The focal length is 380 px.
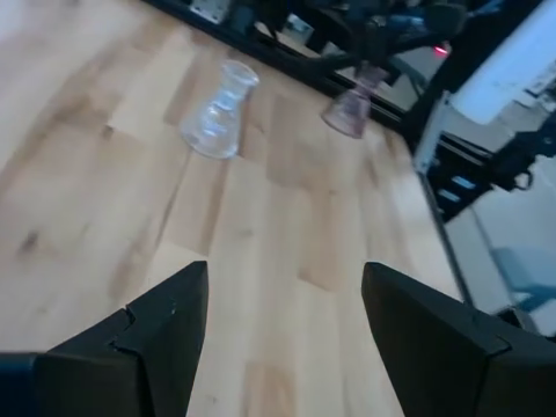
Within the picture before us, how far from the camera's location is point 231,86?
37.6 centimetres

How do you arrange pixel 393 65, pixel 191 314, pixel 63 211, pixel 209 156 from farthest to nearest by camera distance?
pixel 393 65, pixel 209 156, pixel 63 211, pixel 191 314

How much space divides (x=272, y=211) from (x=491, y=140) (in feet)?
2.114

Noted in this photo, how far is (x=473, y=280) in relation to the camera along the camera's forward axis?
0.503 metres

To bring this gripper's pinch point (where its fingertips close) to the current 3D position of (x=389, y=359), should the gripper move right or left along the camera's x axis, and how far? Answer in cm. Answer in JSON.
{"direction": "right", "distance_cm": 2.4}

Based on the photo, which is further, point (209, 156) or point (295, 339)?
point (209, 156)

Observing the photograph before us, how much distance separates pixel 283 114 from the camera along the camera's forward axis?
552 mm

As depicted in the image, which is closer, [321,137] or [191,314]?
[191,314]

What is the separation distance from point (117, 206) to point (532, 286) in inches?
28.80

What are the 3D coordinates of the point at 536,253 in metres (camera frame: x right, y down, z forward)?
(0.520, 0.090, 0.784)

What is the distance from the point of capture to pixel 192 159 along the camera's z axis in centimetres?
39.1

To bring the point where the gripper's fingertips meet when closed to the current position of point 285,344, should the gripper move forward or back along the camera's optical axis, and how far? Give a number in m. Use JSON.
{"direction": "forward", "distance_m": 0.191}

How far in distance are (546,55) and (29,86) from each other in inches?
28.70

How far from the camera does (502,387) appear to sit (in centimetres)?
5.8

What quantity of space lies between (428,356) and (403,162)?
0.610 metres

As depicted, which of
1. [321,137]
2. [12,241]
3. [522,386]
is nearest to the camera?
[522,386]

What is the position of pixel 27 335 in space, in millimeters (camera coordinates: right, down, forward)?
(-151, 76, 213)

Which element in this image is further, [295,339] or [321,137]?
[321,137]

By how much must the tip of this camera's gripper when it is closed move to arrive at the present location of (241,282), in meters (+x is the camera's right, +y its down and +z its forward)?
(-0.035, 0.043, 0.210)

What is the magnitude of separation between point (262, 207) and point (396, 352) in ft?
1.023

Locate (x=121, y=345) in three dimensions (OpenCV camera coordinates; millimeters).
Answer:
(-25, 22, 59)

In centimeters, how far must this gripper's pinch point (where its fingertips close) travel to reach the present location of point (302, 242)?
28.3

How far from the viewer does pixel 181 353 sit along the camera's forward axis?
78mm

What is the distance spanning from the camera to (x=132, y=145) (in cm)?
36.0

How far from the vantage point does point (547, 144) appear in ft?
2.345

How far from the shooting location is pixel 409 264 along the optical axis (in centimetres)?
45.9

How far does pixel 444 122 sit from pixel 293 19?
454 millimetres
